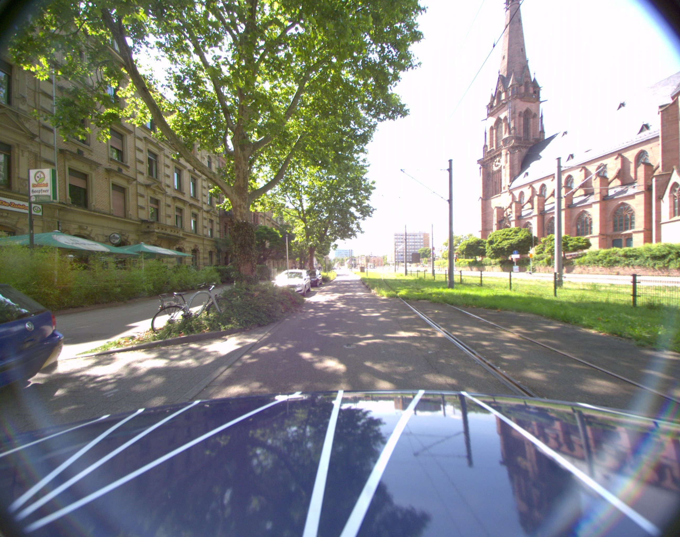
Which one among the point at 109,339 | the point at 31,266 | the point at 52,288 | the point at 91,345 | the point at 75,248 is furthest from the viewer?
the point at 75,248

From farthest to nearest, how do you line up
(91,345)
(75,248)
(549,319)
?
(75,248)
(549,319)
(91,345)

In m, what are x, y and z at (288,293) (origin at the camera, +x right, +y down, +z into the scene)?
(-2.22, 0.94, 10.07)

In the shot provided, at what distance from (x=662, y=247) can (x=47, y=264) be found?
42.5m

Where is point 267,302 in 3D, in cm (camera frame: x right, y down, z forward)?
(-231, 97, 749)

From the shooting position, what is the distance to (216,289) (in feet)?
57.2

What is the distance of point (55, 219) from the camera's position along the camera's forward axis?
41.4 feet

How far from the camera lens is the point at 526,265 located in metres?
39.2

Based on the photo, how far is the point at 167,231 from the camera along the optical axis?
64.0ft

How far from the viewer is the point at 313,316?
8.38 metres

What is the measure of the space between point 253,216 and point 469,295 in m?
37.8

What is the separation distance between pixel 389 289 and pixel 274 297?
9043 millimetres

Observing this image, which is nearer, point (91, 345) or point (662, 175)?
point (91, 345)

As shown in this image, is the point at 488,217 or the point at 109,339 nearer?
the point at 109,339

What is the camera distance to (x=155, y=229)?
18.1 m

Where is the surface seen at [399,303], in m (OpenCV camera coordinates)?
(2.55, 1.42, 10.48)

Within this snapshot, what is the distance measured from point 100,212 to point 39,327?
17.2m

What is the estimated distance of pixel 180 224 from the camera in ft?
76.0

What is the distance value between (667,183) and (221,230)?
5240 centimetres

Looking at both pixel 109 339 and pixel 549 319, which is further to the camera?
pixel 549 319

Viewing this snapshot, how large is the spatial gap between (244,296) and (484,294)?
11.3m

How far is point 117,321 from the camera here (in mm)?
7551

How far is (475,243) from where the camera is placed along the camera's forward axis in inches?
2092
